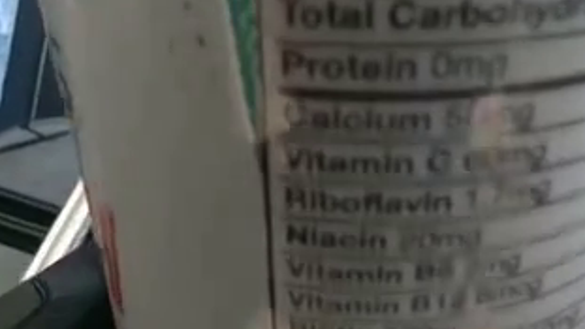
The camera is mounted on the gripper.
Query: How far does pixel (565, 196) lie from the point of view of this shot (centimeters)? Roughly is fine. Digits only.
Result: 5
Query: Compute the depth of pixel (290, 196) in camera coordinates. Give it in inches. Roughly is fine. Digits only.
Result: 2
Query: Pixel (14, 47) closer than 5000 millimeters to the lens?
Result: Yes
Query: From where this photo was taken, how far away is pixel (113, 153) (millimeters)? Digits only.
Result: 54
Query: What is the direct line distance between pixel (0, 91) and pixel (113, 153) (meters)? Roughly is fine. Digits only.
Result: 2.99
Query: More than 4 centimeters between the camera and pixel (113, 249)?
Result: Yes
